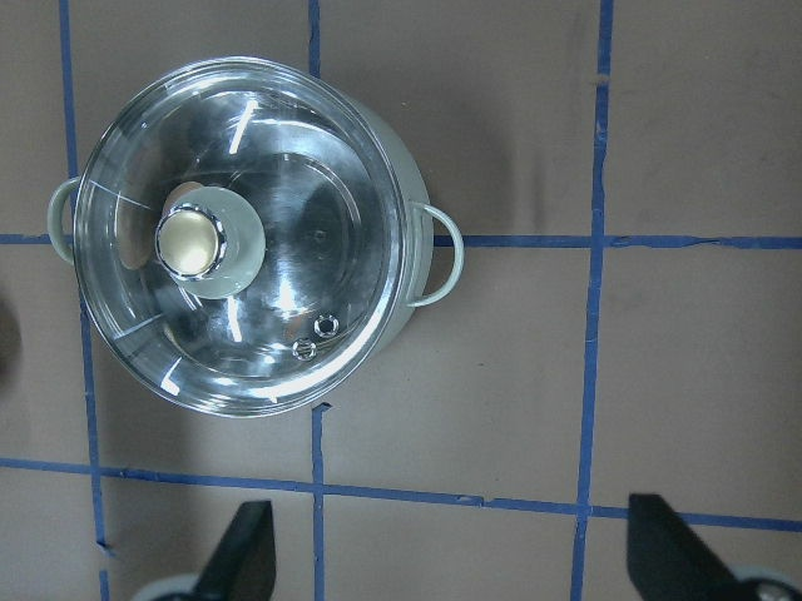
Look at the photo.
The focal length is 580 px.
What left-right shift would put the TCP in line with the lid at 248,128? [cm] 13.7 cm to the left, approximately.
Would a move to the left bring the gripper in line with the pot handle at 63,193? yes
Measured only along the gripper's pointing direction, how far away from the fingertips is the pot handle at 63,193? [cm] 28.5 cm from the fingertips.
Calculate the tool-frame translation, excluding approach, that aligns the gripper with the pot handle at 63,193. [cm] Move the gripper 26.6 cm to the left and 10.7 cm up.
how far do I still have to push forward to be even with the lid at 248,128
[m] Roughly 0.326 m ahead of the tips.
